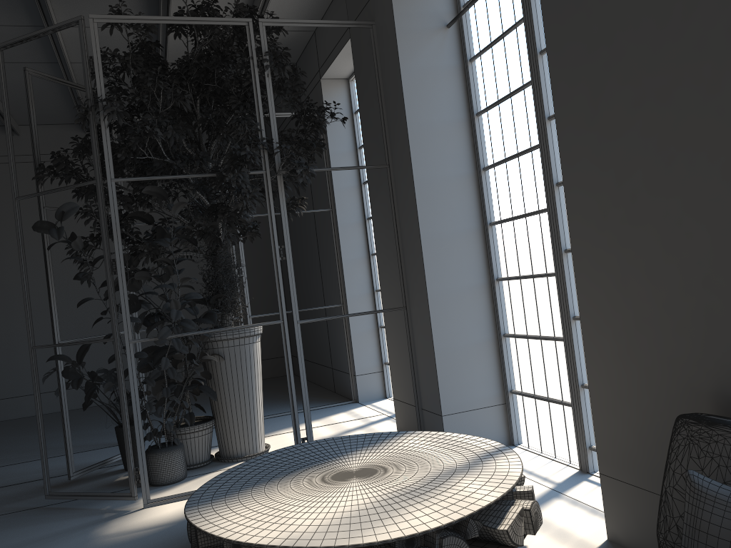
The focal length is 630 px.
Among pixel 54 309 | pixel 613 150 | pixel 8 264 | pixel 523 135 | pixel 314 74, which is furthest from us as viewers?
pixel 8 264

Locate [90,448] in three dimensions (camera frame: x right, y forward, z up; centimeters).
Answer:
(-283, 650, -179)

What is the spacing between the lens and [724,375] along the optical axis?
2.28 meters

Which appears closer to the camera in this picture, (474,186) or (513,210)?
(513,210)

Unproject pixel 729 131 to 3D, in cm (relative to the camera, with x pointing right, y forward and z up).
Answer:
(124, 215, 48)

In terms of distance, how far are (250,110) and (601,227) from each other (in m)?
3.26

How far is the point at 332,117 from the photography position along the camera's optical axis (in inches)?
217

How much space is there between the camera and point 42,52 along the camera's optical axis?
7.03 meters

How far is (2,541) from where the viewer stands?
3978mm

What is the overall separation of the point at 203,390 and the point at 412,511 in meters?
2.94

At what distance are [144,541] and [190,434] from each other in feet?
4.85

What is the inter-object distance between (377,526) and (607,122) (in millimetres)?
1935

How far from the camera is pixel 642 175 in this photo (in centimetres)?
254

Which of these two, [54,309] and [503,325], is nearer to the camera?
[503,325]

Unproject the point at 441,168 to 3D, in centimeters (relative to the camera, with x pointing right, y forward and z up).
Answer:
(57, 474, 79)

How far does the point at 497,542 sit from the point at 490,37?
11.1ft

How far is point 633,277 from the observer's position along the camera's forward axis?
2.65m

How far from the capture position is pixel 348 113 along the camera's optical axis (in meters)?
7.41

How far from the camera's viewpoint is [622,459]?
2831mm

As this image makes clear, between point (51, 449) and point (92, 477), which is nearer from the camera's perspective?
point (92, 477)

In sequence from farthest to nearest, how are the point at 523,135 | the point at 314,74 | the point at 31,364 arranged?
the point at 314,74 > the point at 31,364 > the point at 523,135

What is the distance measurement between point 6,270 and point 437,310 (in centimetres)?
746

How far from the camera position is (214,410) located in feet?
17.5
